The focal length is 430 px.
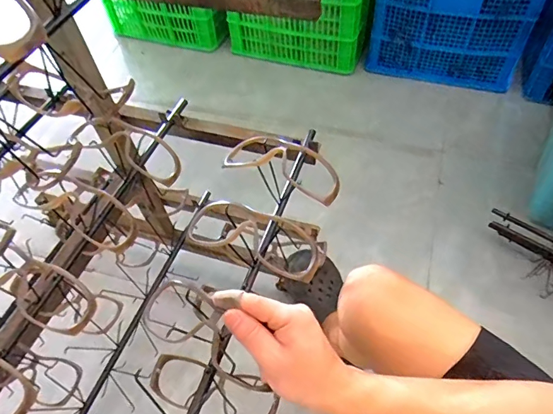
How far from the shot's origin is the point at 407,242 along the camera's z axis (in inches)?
45.08

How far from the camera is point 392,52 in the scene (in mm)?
1692

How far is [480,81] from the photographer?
180.2 cm

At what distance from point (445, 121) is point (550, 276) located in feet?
1.991

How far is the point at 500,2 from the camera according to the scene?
1766mm

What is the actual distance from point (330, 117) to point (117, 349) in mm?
996

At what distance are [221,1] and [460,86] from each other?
1637 mm

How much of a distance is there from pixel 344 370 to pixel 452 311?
0.153 meters

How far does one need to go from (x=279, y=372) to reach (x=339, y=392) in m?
0.054

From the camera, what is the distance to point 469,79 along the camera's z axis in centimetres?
181.2

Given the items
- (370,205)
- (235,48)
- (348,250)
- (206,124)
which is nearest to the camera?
(206,124)

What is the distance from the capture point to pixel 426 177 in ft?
4.188

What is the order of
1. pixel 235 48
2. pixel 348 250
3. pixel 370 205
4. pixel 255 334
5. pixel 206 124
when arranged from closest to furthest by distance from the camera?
1. pixel 255 334
2. pixel 206 124
3. pixel 348 250
4. pixel 370 205
5. pixel 235 48

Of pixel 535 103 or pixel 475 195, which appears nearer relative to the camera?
pixel 475 195

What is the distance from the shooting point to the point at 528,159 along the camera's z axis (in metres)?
1.269

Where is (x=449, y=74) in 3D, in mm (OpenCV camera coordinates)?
(725, -555, 1795)

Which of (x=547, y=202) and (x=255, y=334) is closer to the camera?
(x=255, y=334)

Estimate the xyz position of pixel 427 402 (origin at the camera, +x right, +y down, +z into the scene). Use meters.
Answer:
(0.126, 0.164, 0.358)

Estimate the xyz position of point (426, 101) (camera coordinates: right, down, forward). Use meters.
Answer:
(0.530, -0.372, 1.512)

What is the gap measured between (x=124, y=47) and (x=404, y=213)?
1.342 m

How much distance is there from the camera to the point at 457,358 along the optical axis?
1.335ft

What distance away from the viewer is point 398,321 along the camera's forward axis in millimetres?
425

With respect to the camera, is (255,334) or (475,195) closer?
(255,334)
